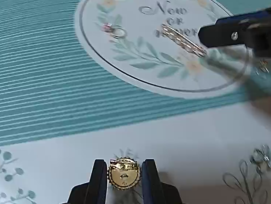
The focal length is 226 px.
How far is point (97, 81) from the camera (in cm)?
18.1
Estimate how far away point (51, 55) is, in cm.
19.1
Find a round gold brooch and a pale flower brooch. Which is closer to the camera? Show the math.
Round gold brooch: at (124, 178), depth: about 12.5 cm
Pale flower brooch: at (263, 155), depth: about 16.0 cm
Depths: 12.5 < 16.0
Closer: round gold brooch
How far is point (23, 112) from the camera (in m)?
0.16
